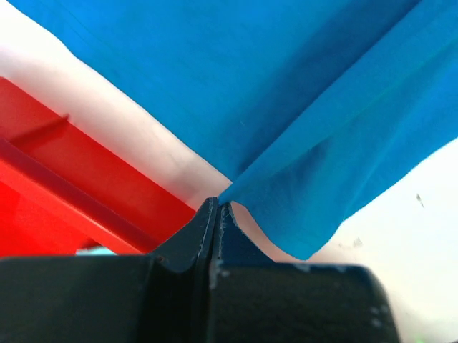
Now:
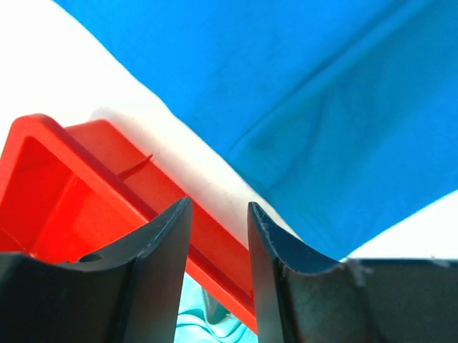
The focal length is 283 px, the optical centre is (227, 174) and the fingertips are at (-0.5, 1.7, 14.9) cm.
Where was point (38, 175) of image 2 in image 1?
out of view
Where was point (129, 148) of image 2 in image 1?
[36, 106]
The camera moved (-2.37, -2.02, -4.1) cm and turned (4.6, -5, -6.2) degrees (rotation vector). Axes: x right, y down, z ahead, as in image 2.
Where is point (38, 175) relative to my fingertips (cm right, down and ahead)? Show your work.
Match in image 1: out of view, so can't triangulate
Estimated depth ~ 24.3 cm
Right of the camera ~ -16.5 cm
Down from the camera ~ 0.1 cm
Offset = (right, down, depth) - fingertips = (-16.5, 0.1, 24.3) - (-0.5, 1.7, 14.9) = (-16.0, -1.6, 9.4) cm
Is that point where the fingertips would close? no
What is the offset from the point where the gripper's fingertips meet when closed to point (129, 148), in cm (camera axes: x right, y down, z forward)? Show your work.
Match in image 1: (36, 106)
Lens distortion: small
Corrected for the turn = (36, 106) rotated by (-4.6, 5, 6.2) degrees = (79, 115)
Disparity in x = 79 - 129 = -50 px
Pixels from centre = 79 - 227 = -148 px
Depth = (focal length * move right - pixels from centre * move ahead) / disparity = (283 * (-2.37) - (-148) * (-4.1)) / (-50) = (-670.71 - 606.8) / (-50) = -1277.51 / (-50) = 25.6 cm
Right of the camera = (x - centre x) * depth / focal length = (129 - 227) * 25.6 / 283 = -8.9 cm
Down from the camera = (y - centre y) * depth / focal length = (148 - 174) * 25.6 / 283 = -2.4 cm
Offset = (right, down, depth) - fingertips = (-8.9, -2.4, 25.6) - (-0.5, 1.7, 14.9) = (-8.4, -4.1, 10.7) cm
Is that point where the fingertips would close? no
